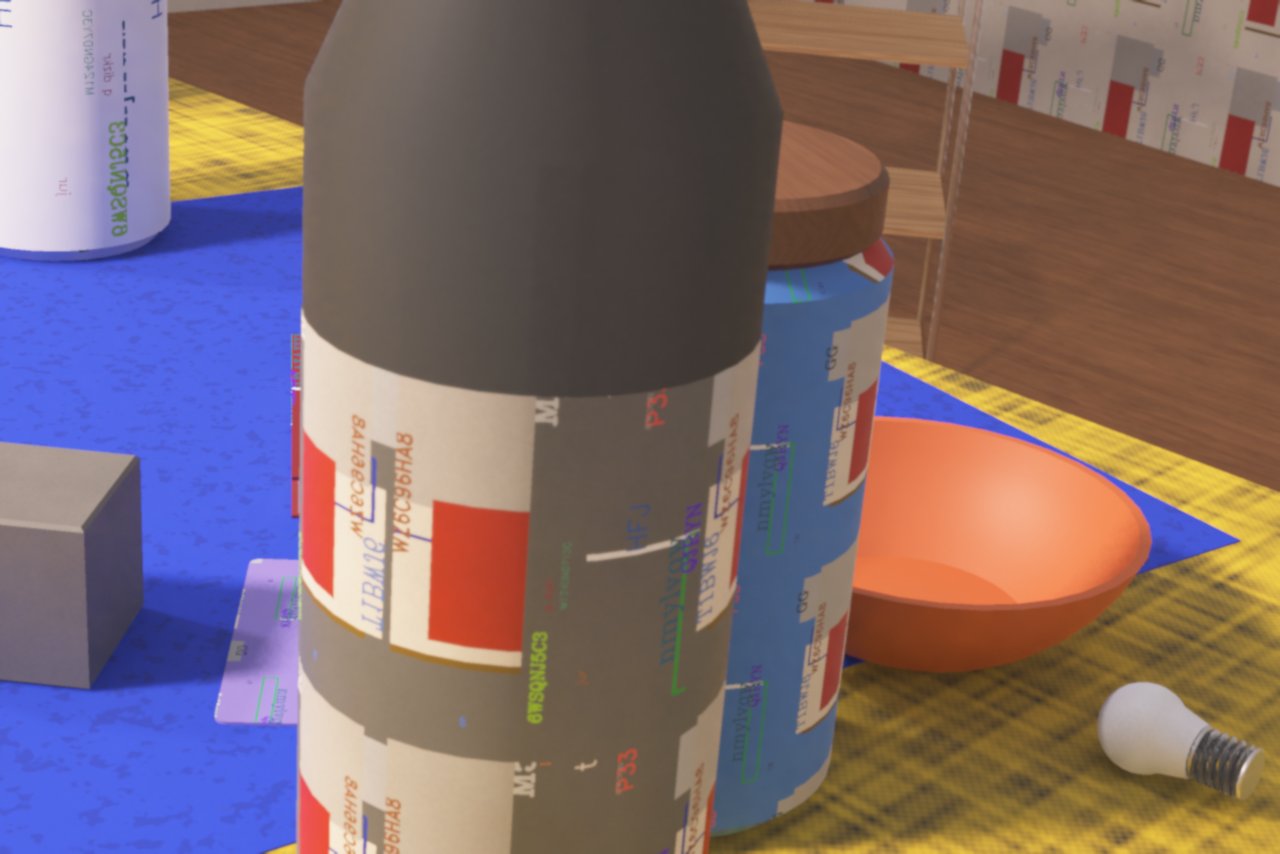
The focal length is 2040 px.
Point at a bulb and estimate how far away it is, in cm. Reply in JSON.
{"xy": [1174, 741], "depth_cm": 48.9}
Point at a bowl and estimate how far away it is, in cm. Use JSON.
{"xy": [982, 548], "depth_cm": 59.1}
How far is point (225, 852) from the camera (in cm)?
44.5
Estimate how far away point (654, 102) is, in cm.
29.4
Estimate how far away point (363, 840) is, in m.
0.34
